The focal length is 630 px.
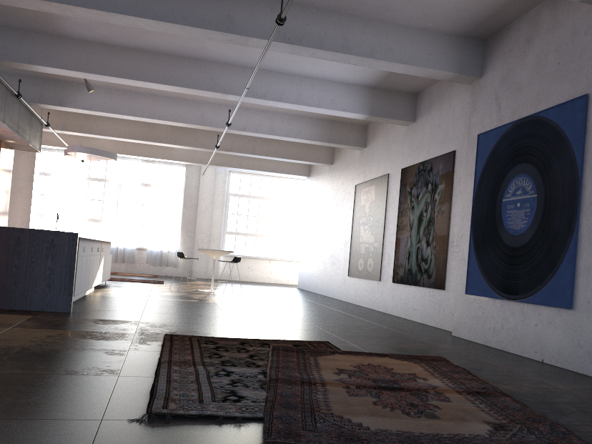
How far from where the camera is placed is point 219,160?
1920cm

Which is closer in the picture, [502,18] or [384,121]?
[502,18]

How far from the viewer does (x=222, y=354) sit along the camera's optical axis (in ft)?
17.0

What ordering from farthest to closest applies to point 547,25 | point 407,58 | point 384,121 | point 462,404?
point 384,121, point 407,58, point 547,25, point 462,404

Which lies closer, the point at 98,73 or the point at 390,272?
the point at 98,73

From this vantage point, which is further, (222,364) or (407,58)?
(407,58)

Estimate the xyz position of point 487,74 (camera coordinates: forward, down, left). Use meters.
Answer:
(8.20, -1.93, -2.50)

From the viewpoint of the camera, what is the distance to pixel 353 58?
8144mm

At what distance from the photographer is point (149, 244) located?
21.2 meters

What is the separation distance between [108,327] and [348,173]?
9547 mm

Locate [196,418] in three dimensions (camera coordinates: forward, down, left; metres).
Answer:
(3.20, 0.99, 0.50)

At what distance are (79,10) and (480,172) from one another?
16.9ft

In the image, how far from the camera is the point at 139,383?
396cm

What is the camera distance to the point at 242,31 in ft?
25.5

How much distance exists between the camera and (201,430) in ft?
9.79

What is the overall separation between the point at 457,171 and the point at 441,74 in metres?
1.60

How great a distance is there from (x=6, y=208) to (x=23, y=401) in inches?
449

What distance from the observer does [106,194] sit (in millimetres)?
21313

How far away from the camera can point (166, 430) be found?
296 cm

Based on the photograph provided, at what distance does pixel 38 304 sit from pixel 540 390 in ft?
19.0

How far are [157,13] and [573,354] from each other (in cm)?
587

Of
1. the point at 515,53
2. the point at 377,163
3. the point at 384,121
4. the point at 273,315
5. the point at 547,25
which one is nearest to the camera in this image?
the point at 547,25

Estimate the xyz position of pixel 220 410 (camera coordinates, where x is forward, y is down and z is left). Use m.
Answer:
(3.30, 0.98, 0.39)
